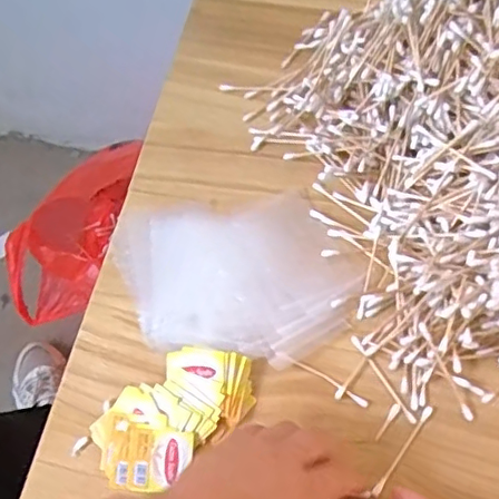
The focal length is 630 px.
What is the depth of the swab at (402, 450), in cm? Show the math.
Opposite edges: (432, 407), (372, 497)
Physical size ≈ 7.1 cm
Apparent size = √((432 − 372)² + (497 − 407)²) = 108 px
Distance = focal length × physical size ÷ apparent size = 630 × 7.1 ÷ 108 = 41.4 cm
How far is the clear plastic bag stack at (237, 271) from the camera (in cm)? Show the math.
Opposite edges: (117, 266), (363, 266)
Physical size ≈ 18.1 cm
Apparent size = 363 − 117 = 246 px
Distance = focal length × physical size ÷ apparent size = 630 × 18.1 ÷ 246 = 46.4 cm
